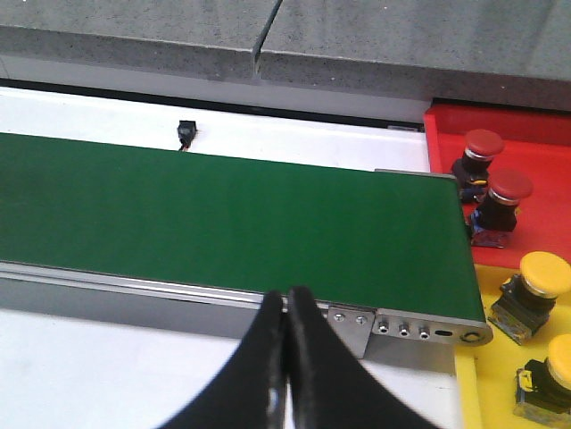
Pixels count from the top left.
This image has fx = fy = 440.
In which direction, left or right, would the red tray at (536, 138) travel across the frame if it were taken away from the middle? right
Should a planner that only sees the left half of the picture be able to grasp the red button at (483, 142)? no
